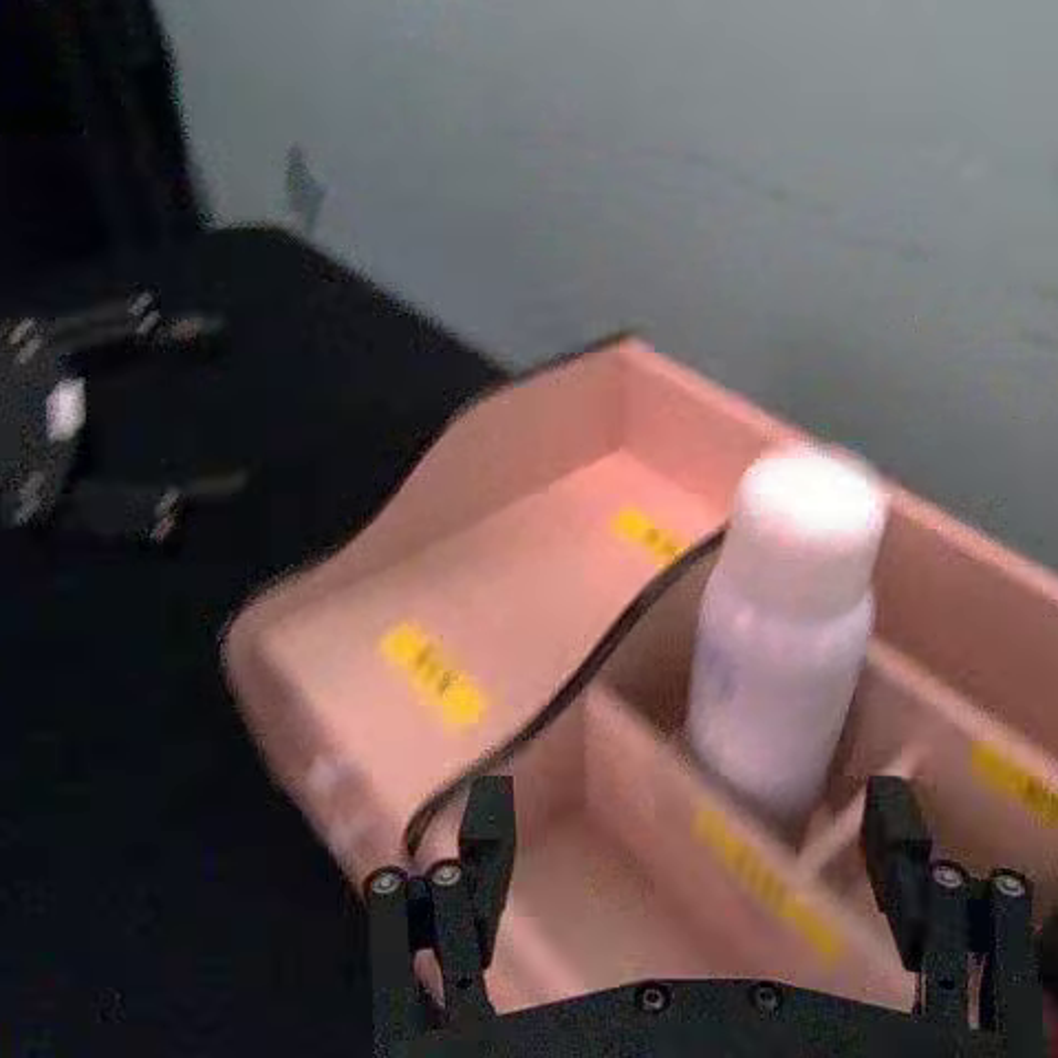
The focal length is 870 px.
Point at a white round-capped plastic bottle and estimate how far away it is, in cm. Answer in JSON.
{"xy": [790, 605], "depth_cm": 20.0}
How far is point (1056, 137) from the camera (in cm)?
29.1
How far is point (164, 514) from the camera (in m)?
0.304
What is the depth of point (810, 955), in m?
0.224
